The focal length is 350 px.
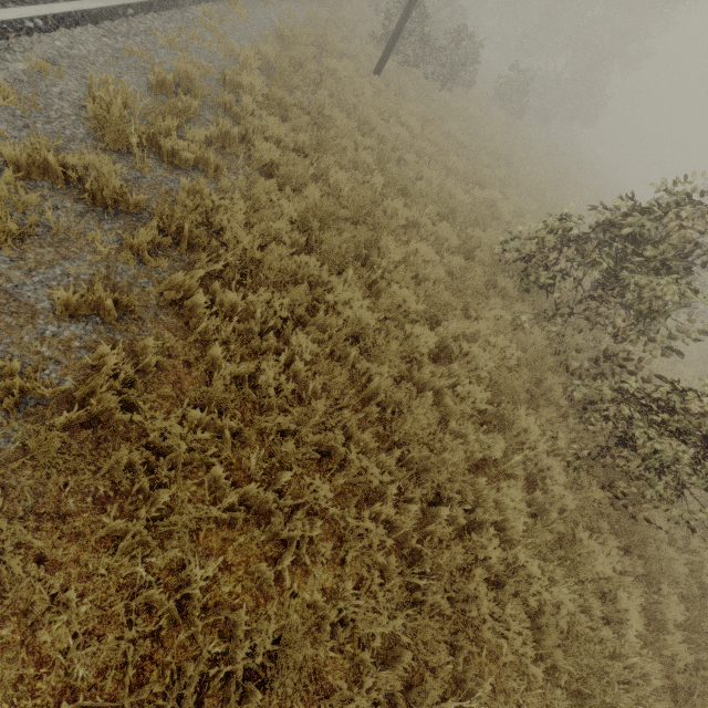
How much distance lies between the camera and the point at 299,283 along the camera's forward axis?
205 inches

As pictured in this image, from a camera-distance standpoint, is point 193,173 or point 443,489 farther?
point 193,173

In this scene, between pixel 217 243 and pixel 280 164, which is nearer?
pixel 217 243

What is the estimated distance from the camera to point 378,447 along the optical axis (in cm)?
423

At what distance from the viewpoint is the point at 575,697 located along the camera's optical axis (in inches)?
143

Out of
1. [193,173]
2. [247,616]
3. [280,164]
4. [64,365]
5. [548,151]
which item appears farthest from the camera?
[548,151]

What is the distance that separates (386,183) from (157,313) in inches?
232

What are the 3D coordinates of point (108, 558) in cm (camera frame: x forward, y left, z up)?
(249, 173, -144)

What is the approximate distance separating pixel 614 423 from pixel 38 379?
7.09 metres

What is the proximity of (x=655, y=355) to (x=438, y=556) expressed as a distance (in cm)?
527

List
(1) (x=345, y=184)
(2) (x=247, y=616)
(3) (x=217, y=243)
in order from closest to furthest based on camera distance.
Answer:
(2) (x=247, y=616) → (3) (x=217, y=243) → (1) (x=345, y=184)

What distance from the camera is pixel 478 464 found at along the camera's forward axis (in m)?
4.86

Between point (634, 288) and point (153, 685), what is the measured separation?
744cm

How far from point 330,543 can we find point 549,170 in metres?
22.6

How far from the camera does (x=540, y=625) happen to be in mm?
3590

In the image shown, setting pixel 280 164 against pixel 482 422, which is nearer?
pixel 482 422

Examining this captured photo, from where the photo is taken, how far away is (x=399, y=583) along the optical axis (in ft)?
10.6

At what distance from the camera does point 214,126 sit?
5.86 meters

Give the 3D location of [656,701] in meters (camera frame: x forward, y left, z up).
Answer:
(3.71, -3.17, -3.65)

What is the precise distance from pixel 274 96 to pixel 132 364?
7123mm

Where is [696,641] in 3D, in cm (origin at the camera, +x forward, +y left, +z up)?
(452, -437, -366)

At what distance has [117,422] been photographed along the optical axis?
9.56 feet

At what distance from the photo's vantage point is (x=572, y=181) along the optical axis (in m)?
20.9
